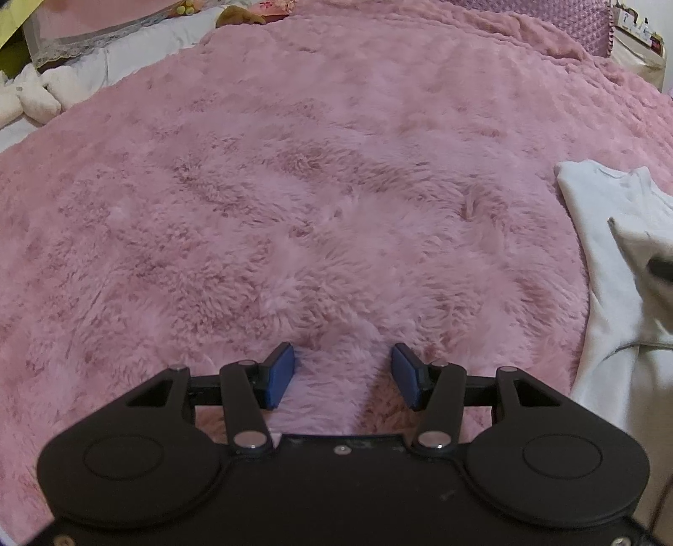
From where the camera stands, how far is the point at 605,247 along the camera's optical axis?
0.635 ft

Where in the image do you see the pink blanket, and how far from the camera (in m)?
[316, 189], 0.231 m

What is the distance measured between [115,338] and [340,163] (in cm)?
21.1

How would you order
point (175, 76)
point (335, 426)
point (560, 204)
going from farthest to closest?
1. point (175, 76)
2. point (560, 204)
3. point (335, 426)

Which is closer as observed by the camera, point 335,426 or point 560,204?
point 335,426

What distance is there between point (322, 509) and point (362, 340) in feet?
0.386

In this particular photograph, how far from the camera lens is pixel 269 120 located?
303 mm

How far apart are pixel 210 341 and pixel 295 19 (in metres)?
1.394

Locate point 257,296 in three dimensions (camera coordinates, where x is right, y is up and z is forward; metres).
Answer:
(-0.049, -0.013, 0.174)

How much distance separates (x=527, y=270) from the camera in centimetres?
18.5

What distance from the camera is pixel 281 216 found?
213mm

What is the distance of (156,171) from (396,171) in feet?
0.730

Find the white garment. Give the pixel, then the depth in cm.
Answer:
(609, 261), 18.5 cm

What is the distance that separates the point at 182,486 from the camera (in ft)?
0.138

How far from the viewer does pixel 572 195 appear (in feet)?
0.760

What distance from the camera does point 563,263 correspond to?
189 millimetres

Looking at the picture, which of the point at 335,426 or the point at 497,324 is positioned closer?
the point at 335,426

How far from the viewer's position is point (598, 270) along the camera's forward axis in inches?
7.18

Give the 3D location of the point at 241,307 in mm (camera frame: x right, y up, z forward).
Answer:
(-57, -19, 169)

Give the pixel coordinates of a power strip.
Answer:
(639, 30)
